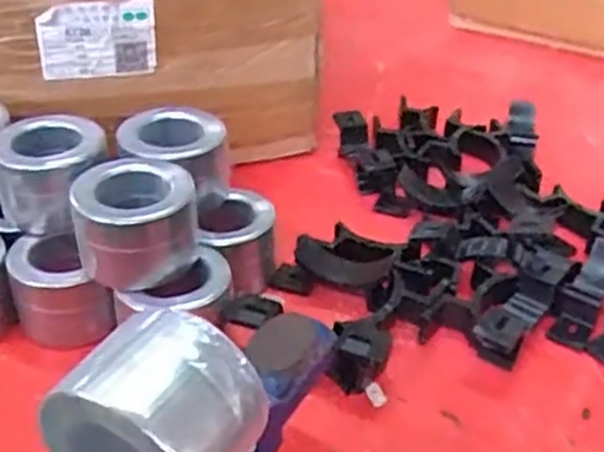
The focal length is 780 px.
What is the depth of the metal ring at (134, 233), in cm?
47.7
